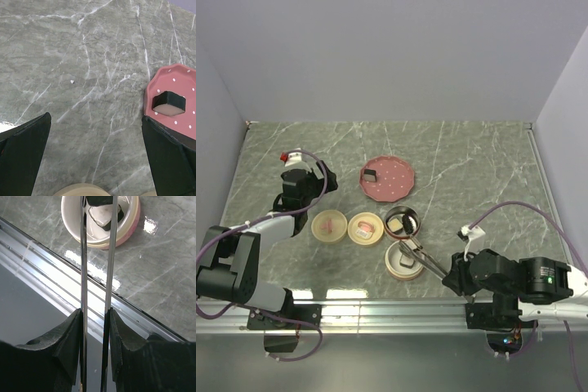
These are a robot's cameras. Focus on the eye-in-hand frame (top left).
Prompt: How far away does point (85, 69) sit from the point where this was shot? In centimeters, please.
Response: 26.6 cm.

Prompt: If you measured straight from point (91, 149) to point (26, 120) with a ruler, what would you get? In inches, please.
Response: 3.9 in.

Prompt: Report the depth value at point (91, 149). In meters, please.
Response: 0.233 m.

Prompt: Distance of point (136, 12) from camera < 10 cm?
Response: No.

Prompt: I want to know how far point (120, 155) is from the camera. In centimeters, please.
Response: 24.5 cm.

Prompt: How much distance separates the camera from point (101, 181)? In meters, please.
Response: 0.225 m.

